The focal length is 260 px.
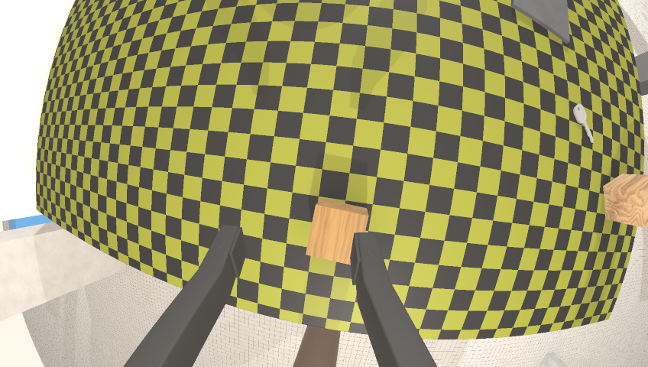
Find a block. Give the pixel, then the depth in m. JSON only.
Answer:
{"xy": [613, 199], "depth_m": 0.156}

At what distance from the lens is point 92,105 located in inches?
9.72

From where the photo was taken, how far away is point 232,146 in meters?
0.22

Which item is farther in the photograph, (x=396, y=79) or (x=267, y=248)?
(x=267, y=248)

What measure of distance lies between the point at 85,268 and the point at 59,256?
0.515 feet

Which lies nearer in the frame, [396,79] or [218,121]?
[396,79]

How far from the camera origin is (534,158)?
0.19m

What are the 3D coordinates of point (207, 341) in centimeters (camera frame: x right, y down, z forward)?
(-55.1, 74.6, 98.7)

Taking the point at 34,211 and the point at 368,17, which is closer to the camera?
the point at 368,17

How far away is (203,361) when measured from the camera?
1.00 metres

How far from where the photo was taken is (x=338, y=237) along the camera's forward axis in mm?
176

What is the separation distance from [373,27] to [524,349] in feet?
4.71

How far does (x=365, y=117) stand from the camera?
205 mm

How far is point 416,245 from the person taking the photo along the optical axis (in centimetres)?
20.5

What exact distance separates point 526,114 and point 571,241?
0.481 ft

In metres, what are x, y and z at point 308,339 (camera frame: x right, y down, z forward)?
(-0.035, 0.351, 0.515)

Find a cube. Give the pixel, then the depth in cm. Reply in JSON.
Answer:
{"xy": [335, 230], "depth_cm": 17.6}

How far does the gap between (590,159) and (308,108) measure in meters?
0.30

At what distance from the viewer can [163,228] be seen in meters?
0.24

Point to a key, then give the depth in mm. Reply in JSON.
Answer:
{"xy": [581, 118], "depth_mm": 172}
